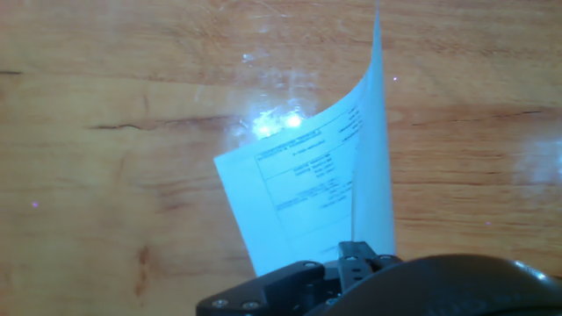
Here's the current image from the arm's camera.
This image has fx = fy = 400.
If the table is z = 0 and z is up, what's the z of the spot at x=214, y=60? roughly 0.0 centimeters
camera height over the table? roughly 41.6 centimeters
